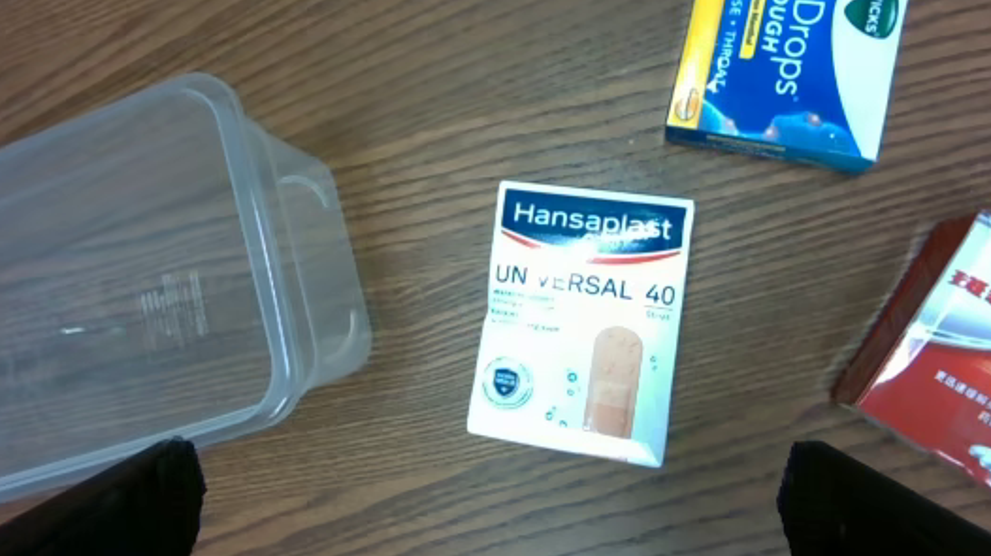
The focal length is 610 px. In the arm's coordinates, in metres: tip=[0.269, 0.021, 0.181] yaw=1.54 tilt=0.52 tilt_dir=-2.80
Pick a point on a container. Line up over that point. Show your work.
Container: at (130, 244)
Spot straight below the gripper: (565, 359)
Offset right in the image ~ -0.246 m
Offset up in the image ~ 0.052 m
Image right, in the arm's axes = (cos(yaw), sin(yaw)) = (cos(1.54), sin(1.54)) = (0.031, 1.000)
Image up, in the arm's axes = (-sin(yaw), cos(yaw)) = (-1.000, 0.031)
Move = offset right * image right + offset up * image up = -0.246 * (0.031, 1.000) + 0.052 * (-1.000, 0.031) = (-0.060, -0.244) m
Target = tip + move = (0.269, 0.021) + (-0.060, -0.244) = (0.209, -0.223) m
Distance to move = sqrt((-0.060)**2 + (-0.244)**2) = 0.251 m
Lined up to begin with (within 0.02 m)? 0.251 >= 0.02, so no
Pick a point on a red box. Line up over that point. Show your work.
Red box: at (967, 376)
Spot straight below the gripper: (565, 359)
Offset right in the image ~ 0.144 m
Offset up in the image ~ -0.003 m
Image right, in the arm's axes = (cos(yaw), sin(yaw)) = (cos(1.54), sin(1.54)) = (0.031, 1.000)
Image up, in the arm's axes = (-sin(yaw), cos(yaw)) = (-1.000, 0.031)
Move = offset right * image right + offset up * image up = 0.144 * (0.031, 1.000) + (-0.003) * (-1.000, 0.031) = (0.007, 0.144) m
Target = tip + move = (0.269, 0.021) + (0.007, 0.144) = (0.276, 0.165) m
Distance to move = sqrt(0.007**2 + 0.144**2) = 0.144 m
Lined up to begin with (within 0.02 m)? 0.144 >= 0.02, so no
